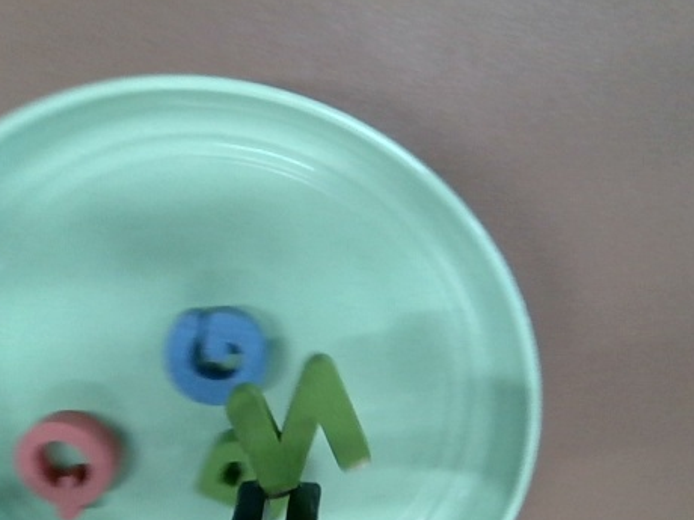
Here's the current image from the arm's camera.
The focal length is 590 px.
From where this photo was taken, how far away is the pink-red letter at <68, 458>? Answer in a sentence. The depth of the pink-red letter at <68, 458> is 7.4 inches.
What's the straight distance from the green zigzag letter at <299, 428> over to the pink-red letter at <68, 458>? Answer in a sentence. The straight-line distance between the green zigzag letter at <299, 428> and the pink-red letter at <68, 458> is 3.5 inches.
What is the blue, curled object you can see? A toy letter G
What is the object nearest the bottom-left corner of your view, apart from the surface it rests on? It is a pinkish-red toy letter that looks like a Q.
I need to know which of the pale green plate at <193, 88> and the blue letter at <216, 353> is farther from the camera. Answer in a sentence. Of the pair the pale green plate at <193, 88> and the blue letter at <216, 353>, the one farther out is the blue letter.
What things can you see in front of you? Toy letters, a plate, a table surface
